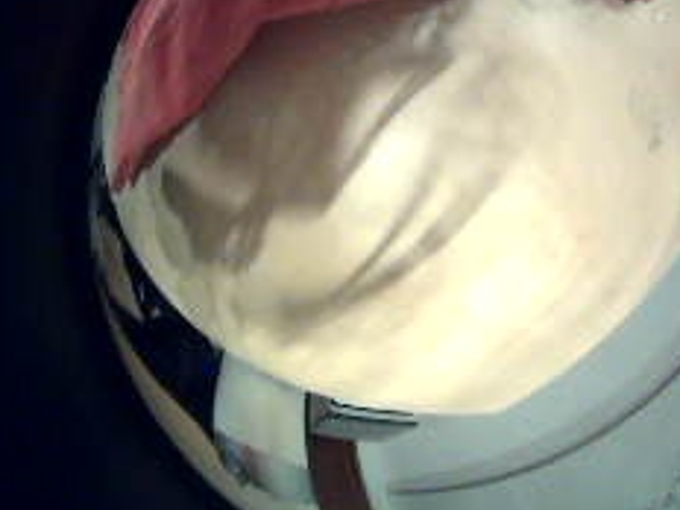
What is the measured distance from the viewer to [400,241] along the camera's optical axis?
4.00 inches

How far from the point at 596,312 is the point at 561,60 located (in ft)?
0.798

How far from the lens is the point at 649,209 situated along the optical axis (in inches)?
1.83

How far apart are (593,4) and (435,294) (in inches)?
6.96

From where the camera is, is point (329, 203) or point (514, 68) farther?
point (329, 203)

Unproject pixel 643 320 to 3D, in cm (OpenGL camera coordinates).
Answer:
(73.6, -29.2, -21.6)

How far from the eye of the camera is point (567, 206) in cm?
6.9

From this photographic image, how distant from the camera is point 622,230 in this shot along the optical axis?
0.212 feet

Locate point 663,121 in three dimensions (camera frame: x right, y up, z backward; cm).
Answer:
(18.2, 7.4, -0.9)

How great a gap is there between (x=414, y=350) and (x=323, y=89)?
0.162m

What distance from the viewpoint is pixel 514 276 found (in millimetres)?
104

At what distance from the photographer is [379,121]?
7.3 centimetres

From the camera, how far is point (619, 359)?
0.270 metres

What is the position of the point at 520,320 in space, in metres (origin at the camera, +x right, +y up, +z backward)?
(0.122, -0.060, -0.129)

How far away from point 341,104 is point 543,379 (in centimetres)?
38.9

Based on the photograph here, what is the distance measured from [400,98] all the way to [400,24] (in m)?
0.027

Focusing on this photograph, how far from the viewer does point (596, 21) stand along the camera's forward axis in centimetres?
1.1

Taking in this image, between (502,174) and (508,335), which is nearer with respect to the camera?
(502,174)

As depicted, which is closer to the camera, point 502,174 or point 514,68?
point 514,68

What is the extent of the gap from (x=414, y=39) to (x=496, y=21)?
3.3 cm

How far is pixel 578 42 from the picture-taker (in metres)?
0.023
